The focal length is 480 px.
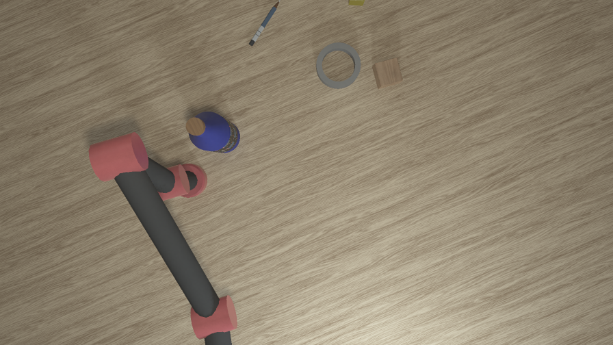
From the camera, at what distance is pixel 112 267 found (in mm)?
1111

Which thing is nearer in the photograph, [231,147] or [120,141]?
[120,141]

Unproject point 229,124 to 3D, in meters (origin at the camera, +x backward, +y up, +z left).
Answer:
(-0.975, 0.099, 0.158)

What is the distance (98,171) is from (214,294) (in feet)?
0.909

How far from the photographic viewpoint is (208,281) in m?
0.796

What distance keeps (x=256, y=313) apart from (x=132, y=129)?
0.520 metres

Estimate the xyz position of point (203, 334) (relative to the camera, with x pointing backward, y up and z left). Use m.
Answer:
(-0.798, -0.271, 0.173)

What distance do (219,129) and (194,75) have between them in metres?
0.270

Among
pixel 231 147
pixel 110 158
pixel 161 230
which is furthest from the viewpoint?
pixel 231 147

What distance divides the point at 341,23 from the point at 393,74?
175 millimetres

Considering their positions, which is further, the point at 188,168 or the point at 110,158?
the point at 188,168

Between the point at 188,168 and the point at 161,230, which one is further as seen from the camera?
the point at 188,168

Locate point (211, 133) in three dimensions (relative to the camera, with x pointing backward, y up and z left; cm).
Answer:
(-87.5, 7.1, 17.5)

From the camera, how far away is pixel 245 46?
1105 mm

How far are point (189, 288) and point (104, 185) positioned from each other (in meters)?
0.465

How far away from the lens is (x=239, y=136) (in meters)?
1.103

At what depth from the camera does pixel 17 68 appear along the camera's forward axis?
3.614 ft

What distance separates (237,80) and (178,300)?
53.1 cm

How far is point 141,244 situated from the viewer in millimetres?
1111

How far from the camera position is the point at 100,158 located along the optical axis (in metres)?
0.682

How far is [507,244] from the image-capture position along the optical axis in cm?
111.8

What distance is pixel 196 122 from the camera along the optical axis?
0.807 meters

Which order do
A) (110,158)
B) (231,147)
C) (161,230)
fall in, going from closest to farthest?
(110,158) → (161,230) → (231,147)
